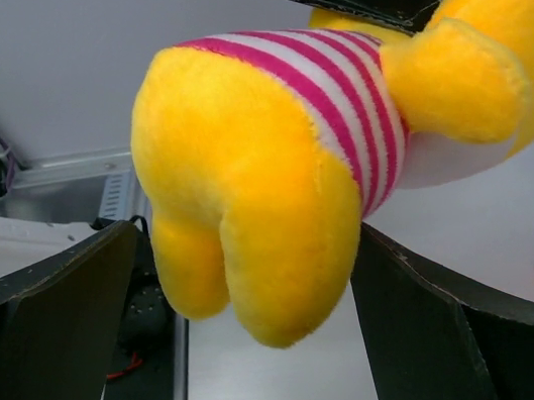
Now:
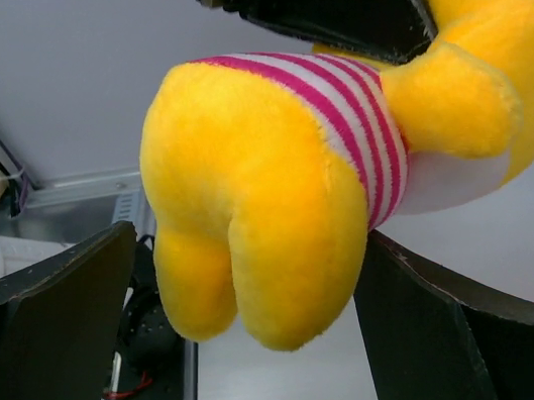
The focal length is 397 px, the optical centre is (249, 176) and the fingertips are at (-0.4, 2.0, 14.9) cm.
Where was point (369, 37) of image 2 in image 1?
[373, 0]
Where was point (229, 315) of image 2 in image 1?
[224, 299]
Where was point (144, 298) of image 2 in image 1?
[134, 279]
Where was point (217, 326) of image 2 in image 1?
[214, 308]
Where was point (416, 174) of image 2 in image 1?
[415, 155]
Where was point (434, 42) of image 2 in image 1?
[441, 6]
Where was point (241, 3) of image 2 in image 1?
out of view
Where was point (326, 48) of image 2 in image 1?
[326, 13]
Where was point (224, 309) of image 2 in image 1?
[220, 292]
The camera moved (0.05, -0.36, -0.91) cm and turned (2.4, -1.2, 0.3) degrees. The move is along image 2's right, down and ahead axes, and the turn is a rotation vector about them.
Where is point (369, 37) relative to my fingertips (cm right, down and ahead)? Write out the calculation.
Same point in image 1: (373, 0)
Lens distortion: small
With the camera's turn undone = (373, 0) rotated by (-2.4, 1.2, -0.3) degrees = (379, 18)
Shift in y = 18 − 37 = -19 px
Pixels from centre = 18 − 176 = -158 px
Depth = (focal length × move down − pixels from centre × move ahead) ÷ shift = (397 × (-0.36) − (-158) × (-0.91)) ÷ (-19) = (-142.92 − 143.78) ÷ (-19) = -286.7 ÷ (-19) = 15.1 cm
Right of the camera = (x − centre x) × depth ÷ focal length = (369 − 249) × 15.1 ÷ 397 = 4.6 cm
Down from the camera = (y − centre y) × depth ÷ focal length = (37 − 176) × 15.1 ÷ 397 = -5.3 cm
Offset = (right, down, depth) − fingertips = (4.6, -5.3, 15.1) − (-0.4, 2.0, 14.9) = (5.0, -7.3, 0.2) cm
Would closing now pinch that exact spot? no
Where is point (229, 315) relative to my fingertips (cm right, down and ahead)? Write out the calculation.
Same point in image 1: (224, 299)
Lens distortion: small
With the camera's turn undone = (224, 299) rotated by (-2.4, 1.2, -0.3) degrees = (233, 317)
Shift in x = 233 − 229 = 4 px, too small to triangulate
Depth by eye ≈ 13.2 cm
Right of the camera = (x − centre x) × depth ÷ focal length = (229 − 249) × 13.2 ÷ 397 = -0.7 cm
Down from the camera = (y − centre y) × depth ÷ focal length = (315 − 176) × 13.2 ÷ 397 = 4.6 cm
Offset = (right, down, depth) − fingertips = (-0.7, 4.6, 13.2) − (-0.4, 2.0, 14.9) = (-0.3, 2.6, -1.7) cm
Would closing now pinch that exact spot? maybe
